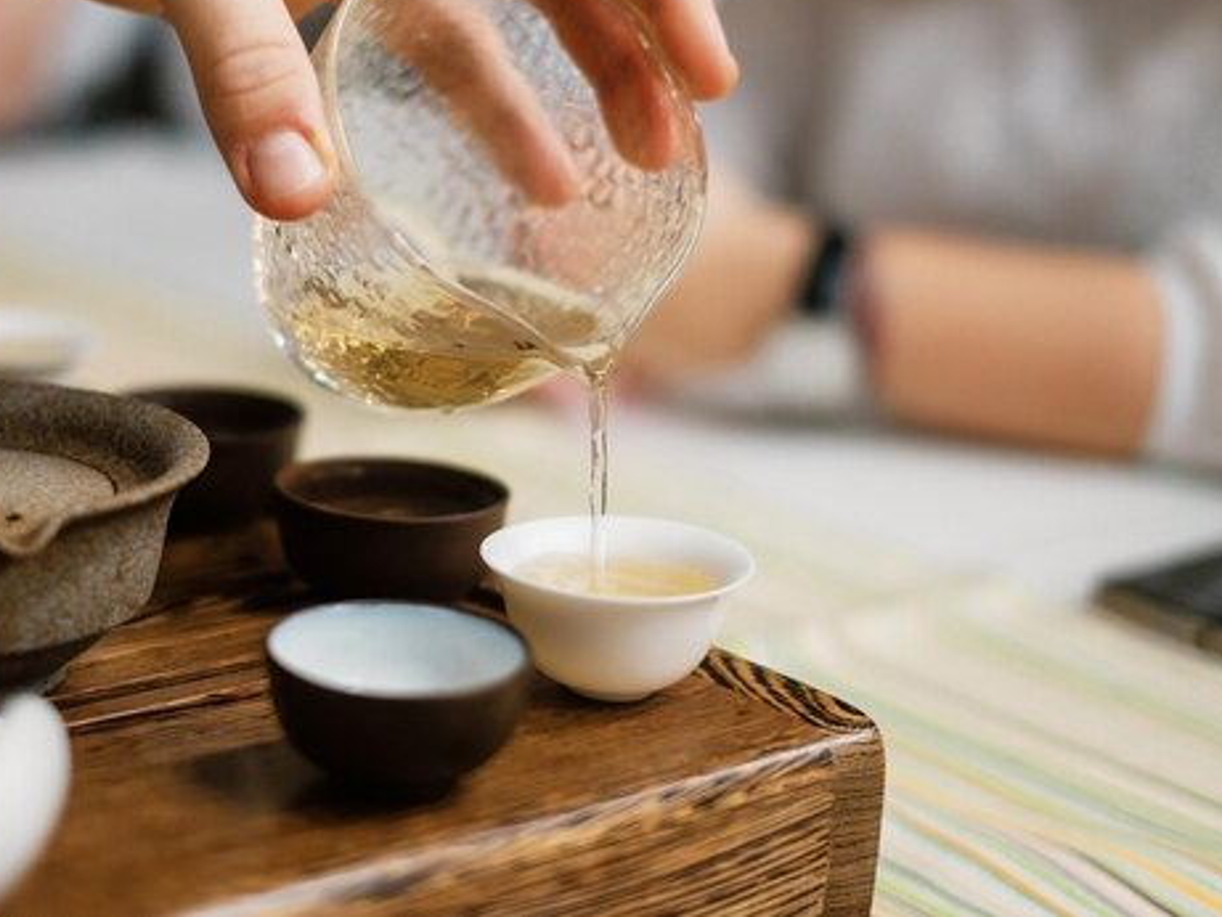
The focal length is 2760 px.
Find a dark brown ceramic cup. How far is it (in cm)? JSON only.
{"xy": [396, 693], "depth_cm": 52.7}
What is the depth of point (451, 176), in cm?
70.4
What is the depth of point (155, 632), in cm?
62.0
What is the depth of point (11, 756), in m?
0.485
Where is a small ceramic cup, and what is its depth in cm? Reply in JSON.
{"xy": [618, 608], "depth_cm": 57.4}
